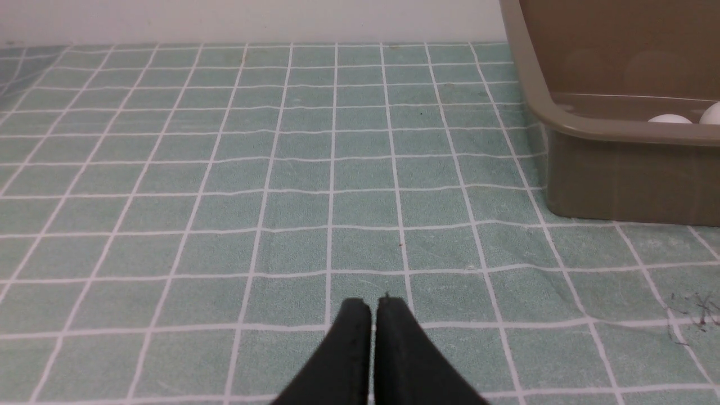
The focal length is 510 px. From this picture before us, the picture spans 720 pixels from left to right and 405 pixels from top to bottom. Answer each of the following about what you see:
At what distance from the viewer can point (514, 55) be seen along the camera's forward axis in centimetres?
33.1

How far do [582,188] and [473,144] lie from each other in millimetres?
111

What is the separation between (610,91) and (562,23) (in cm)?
8.4

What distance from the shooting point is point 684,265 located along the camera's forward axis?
1.009 ft

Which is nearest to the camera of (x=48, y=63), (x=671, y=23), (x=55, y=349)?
(x=55, y=349)

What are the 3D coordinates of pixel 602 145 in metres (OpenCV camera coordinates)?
(0.134, -0.036, 0.286)

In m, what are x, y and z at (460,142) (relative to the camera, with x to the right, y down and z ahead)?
(0.079, -0.054, 0.412)

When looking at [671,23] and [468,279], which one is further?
[671,23]

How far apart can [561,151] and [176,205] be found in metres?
0.254

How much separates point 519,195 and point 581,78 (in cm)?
17.1

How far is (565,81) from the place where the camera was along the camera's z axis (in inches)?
18.24

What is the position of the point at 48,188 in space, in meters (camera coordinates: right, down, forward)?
(-0.228, -0.015, 0.369)

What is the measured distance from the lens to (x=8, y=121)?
43.6 centimetres

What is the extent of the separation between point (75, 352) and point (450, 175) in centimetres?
26.2

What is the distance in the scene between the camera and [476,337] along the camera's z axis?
0.272 meters

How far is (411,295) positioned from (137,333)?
0.151 m

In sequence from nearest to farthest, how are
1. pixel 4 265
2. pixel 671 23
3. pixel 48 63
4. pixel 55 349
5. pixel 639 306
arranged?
pixel 55 349 → pixel 639 306 → pixel 4 265 → pixel 671 23 → pixel 48 63

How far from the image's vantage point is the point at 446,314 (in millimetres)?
282

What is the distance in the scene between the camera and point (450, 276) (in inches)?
11.98

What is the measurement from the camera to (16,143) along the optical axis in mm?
411

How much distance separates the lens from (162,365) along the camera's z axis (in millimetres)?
259

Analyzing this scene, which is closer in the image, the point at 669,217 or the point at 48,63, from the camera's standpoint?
the point at 669,217

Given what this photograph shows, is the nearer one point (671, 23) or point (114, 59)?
point (671, 23)
